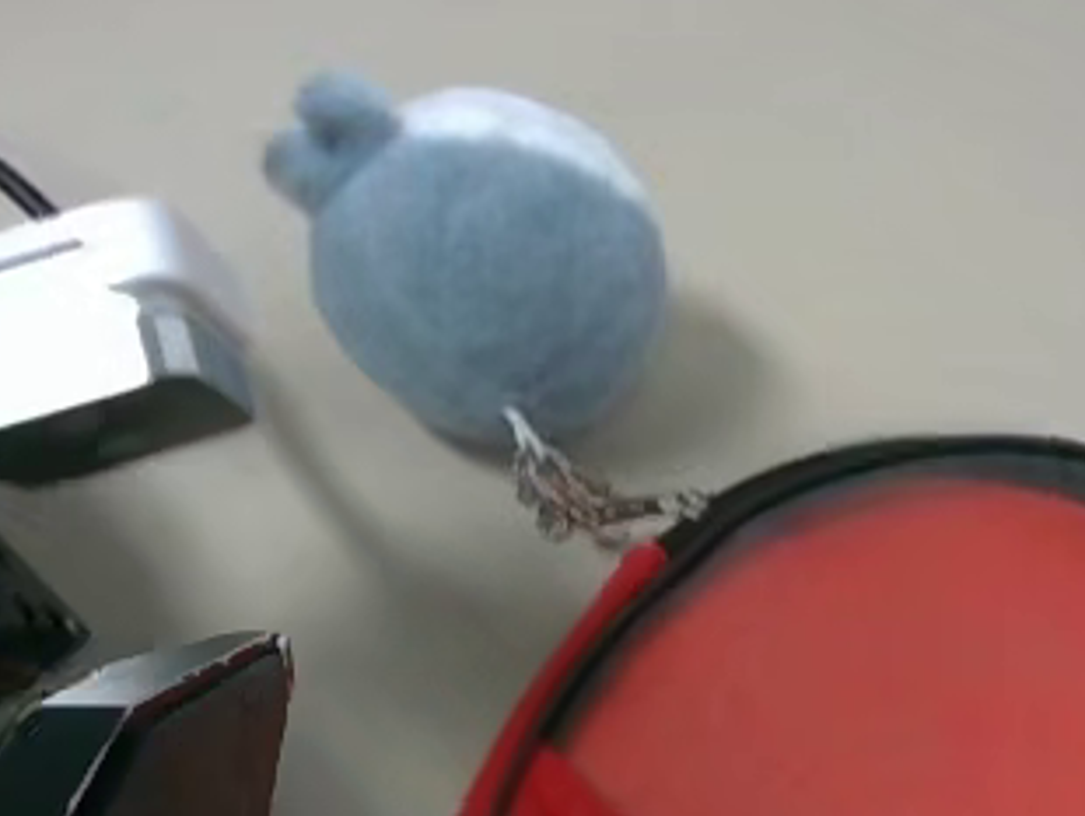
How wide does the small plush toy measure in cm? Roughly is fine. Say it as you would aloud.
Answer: Seven centimetres
